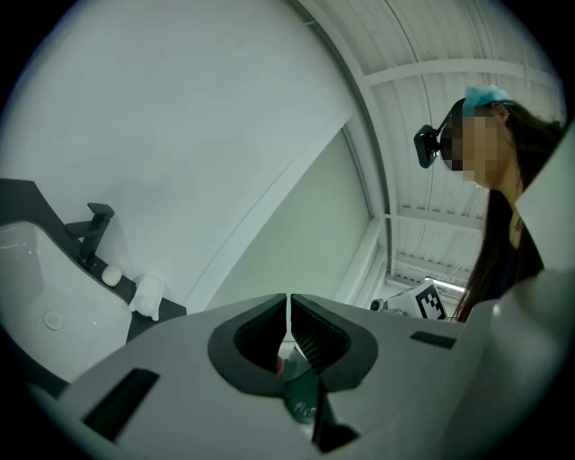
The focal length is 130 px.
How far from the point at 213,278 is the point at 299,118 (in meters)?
0.883

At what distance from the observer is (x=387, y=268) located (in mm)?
3577

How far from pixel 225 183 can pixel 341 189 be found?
1.162 m

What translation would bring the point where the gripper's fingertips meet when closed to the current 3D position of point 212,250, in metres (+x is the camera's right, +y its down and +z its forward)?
(-0.298, 0.024, 0.358)

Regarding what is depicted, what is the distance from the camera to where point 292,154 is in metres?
0.623

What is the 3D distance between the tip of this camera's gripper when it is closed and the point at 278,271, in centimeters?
85.4

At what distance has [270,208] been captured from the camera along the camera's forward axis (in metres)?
0.603

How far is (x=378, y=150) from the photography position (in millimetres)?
1361

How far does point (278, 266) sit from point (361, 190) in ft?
4.895

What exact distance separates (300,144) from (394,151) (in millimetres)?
1484

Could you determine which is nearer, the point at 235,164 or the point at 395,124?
the point at 235,164

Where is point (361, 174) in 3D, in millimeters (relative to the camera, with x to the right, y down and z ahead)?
(904, -691, 1516)

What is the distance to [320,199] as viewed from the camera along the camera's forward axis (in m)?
1.093

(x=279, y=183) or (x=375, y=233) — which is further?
(x=375, y=233)

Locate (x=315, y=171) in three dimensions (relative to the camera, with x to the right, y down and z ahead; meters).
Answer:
(0.205, -0.456, 0.994)

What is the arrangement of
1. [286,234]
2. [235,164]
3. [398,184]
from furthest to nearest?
[398,184] > [286,234] > [235,164]

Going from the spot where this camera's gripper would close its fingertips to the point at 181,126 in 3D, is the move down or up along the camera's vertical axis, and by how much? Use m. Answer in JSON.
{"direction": "up", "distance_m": 0.400}

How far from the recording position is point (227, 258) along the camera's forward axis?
51.1cm

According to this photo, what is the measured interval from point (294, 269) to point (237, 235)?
0.631m

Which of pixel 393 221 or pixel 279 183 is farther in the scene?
pixel 393 221

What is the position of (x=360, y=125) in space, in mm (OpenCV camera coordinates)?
(707, -1038, 1057)

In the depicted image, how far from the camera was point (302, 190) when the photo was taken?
3.072ft

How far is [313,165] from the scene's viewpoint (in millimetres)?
963

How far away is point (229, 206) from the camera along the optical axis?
0.485 metres

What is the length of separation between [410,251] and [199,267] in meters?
3.871

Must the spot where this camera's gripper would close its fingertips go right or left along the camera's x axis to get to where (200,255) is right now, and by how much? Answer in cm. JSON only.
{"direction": "left", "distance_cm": 33.3}

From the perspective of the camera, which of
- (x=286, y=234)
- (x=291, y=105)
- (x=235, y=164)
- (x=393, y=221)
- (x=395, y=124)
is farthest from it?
(x=393, y=221)
